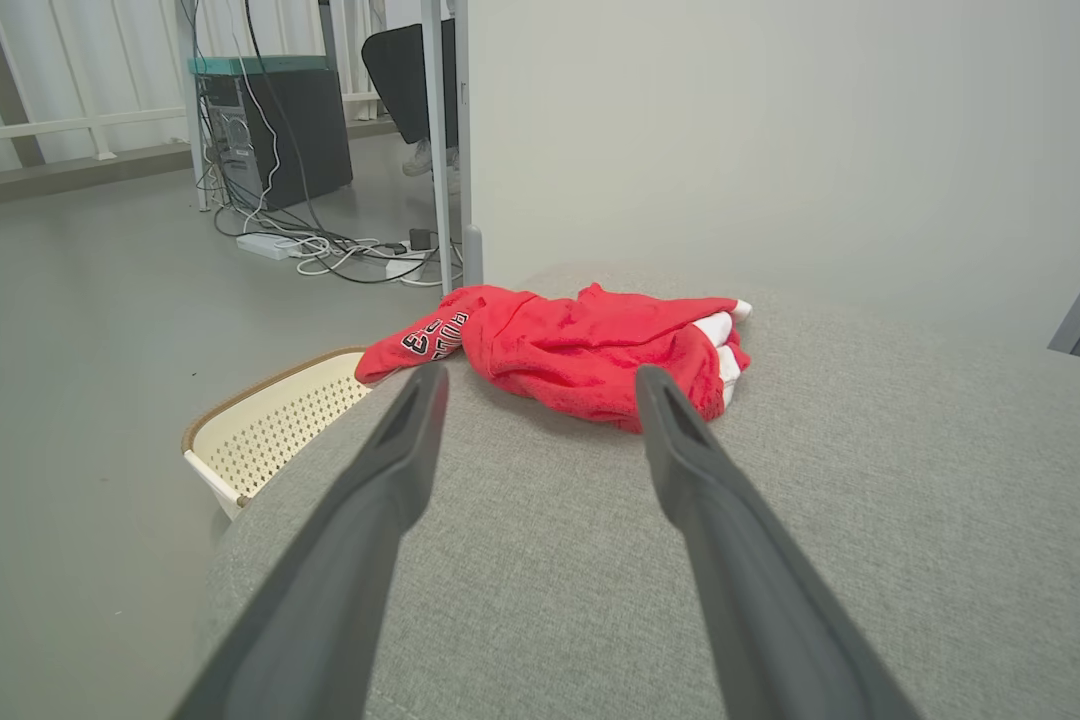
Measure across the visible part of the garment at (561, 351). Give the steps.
Actual span ≈ 25.5 cm
Endpoints: (395, 334), (743, 371)
Span in pixels = √((743 − 395)² + (371 − 334)²) = 350 px
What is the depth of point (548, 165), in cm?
88.2
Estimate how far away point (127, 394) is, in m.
0.912
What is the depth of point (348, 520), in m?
0.068
